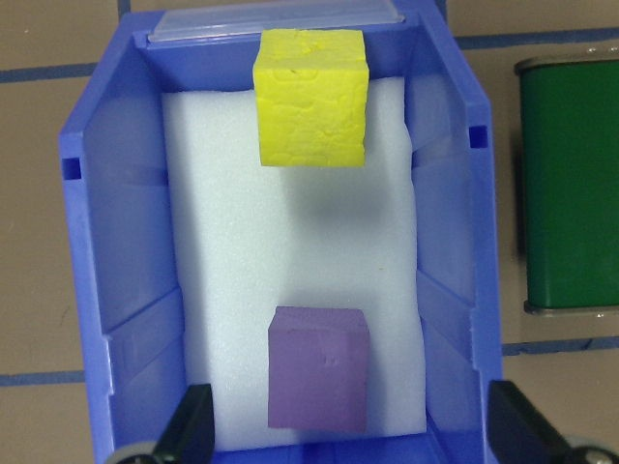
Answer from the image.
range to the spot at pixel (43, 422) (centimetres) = 34.9
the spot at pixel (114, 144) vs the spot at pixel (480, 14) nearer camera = spot at pixel (114, 144)
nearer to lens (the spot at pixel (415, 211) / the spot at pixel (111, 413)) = spot at pixel (111, 413)
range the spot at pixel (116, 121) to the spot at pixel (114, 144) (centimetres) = 1.4
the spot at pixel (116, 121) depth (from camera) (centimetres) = 23.6
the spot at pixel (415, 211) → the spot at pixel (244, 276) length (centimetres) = 12.2
